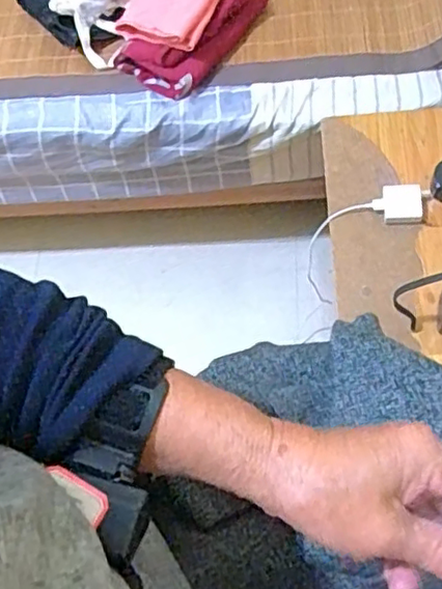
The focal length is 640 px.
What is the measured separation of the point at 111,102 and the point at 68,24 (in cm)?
15.6

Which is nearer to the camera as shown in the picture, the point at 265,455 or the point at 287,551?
the point at 265,455

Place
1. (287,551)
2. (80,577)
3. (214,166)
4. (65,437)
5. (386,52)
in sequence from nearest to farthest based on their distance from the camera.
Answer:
(80,577) < (65,437) < (287,551) < (386,52) < (214,166)

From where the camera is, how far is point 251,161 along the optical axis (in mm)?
1131

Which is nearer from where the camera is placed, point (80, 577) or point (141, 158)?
point (80, 577)

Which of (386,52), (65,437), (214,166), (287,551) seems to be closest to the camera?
(65,437)

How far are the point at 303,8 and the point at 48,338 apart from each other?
3.051 feet

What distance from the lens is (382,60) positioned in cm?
99.9

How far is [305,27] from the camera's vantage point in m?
1.053

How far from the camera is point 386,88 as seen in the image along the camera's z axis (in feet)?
3.196

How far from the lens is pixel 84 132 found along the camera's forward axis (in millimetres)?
1049

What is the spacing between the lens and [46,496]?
0.301 metres

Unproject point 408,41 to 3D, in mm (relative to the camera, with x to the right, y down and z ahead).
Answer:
(311, -419, 1000)

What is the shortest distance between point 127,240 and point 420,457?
1.178 metres

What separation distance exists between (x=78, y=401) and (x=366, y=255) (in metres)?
0.631

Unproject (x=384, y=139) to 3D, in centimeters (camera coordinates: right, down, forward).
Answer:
(24.7, -23.4, 93.4)

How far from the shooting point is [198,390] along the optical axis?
34.8cm

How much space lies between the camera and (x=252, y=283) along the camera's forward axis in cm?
144.6

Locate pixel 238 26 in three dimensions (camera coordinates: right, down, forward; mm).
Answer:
(28, -462, 1054)

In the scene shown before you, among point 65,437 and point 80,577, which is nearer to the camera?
point 80,577

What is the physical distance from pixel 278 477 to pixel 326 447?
2.8cm

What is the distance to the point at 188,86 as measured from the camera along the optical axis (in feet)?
3.319

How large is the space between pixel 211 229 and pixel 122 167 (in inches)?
13.40
